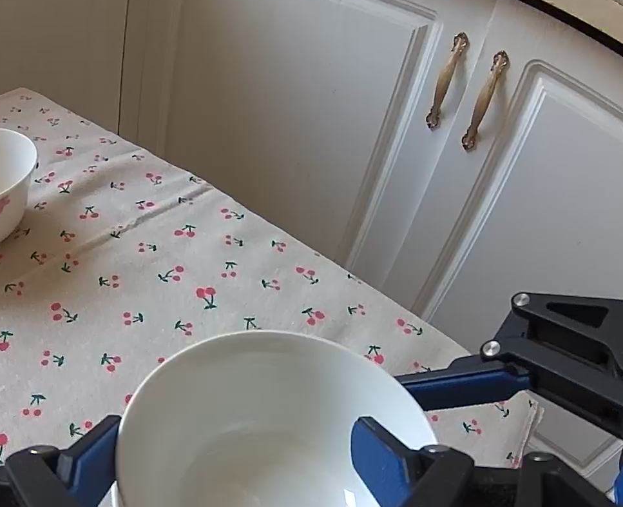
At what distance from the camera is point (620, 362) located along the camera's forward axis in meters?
0.140

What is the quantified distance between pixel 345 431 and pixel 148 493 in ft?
0.267

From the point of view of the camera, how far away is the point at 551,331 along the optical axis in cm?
17.1

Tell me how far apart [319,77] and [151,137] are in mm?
417

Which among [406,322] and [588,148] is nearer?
[406,322]

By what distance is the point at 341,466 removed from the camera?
0.564ft

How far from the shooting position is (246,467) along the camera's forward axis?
6.45 inches

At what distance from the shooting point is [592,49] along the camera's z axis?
47.4 cm

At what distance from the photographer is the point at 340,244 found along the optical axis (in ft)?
2.679

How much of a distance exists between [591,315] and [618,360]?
0.028m

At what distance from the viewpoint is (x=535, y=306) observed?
0.178 meters

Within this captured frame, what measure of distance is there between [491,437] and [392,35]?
541 millimetres

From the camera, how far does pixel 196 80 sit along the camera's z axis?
81.7 cm

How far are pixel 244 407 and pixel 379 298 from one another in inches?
6.86

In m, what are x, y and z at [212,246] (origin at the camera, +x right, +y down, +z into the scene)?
(-0.068, -0.006, 0.328)

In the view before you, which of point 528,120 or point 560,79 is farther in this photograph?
point 528,120

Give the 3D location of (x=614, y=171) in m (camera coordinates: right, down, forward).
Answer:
(0.390, -0.115, 0.521)

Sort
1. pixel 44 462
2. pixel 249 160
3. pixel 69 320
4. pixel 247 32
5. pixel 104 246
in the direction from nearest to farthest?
pixel 44 462 < pixel 69 320 < pixel 104 246 < pixel 247 32 < pixel 249 160

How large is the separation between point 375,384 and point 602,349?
0.291 feet

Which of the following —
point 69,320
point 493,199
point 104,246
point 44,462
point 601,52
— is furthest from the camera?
point 493,199

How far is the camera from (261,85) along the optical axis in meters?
0.757

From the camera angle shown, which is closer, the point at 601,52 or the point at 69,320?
the point at 69,320

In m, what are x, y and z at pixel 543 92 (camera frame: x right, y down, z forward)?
(0.297, -0.208, 0.535)
